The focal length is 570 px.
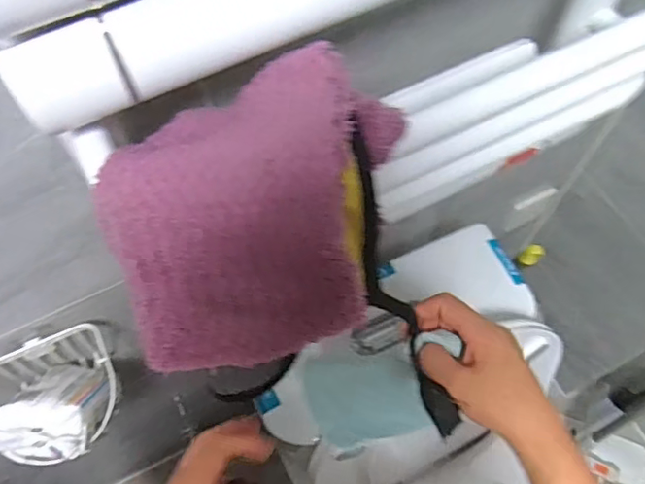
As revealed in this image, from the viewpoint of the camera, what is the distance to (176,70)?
0.27m

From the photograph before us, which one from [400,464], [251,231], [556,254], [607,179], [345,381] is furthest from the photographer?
[556,254]

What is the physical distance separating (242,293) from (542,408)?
0.782 ft

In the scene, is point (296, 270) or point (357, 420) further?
point (357, 420)

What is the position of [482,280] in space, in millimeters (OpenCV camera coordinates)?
(201, 48, 727)

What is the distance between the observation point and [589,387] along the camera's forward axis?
137.2cm

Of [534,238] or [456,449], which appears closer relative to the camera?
[456,449]

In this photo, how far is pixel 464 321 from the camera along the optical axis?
42.2 centimetres

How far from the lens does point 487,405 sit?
0.39 m

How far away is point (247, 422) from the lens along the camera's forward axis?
466 millimetres

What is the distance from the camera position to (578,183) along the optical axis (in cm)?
104.1

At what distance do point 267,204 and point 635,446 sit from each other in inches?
56.22

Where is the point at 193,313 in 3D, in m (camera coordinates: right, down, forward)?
(-0.060, 0.033, 0.259)

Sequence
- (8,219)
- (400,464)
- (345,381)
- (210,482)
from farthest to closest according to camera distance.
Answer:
(400,464) → (345,381) → (8,219) → (210,482)

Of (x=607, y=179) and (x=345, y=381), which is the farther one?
(x=607, y=179)

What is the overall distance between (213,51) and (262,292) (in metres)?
0.12

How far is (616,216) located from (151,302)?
95.5 centimetres

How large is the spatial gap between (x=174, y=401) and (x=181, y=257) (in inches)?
41.71

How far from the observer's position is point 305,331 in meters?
0.28

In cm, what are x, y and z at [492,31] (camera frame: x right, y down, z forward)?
(16.2, -20.2, 55.4)

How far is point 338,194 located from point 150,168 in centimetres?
9.0

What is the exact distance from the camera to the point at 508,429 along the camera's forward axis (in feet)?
1.26

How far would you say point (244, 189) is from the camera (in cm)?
25.0
